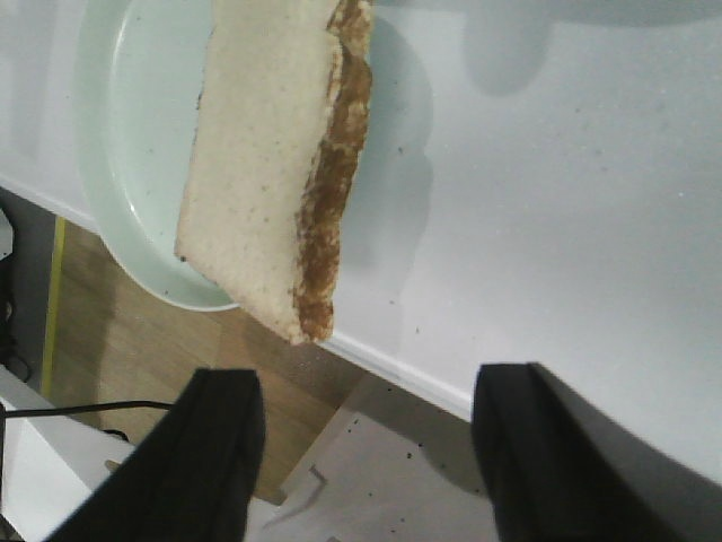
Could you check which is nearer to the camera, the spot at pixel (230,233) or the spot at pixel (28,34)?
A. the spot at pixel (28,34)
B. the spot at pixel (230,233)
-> B
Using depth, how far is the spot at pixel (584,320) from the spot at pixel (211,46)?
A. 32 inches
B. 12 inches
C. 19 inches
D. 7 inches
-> D
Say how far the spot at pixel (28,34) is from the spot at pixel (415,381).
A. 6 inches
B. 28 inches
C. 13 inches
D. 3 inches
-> C
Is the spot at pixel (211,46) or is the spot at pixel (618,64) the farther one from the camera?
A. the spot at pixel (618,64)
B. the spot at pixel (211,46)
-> B
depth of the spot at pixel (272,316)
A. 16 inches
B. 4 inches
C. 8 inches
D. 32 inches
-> C
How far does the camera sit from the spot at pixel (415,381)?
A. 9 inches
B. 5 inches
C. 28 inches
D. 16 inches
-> A
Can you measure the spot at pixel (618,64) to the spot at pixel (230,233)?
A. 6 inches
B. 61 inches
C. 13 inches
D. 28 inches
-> A
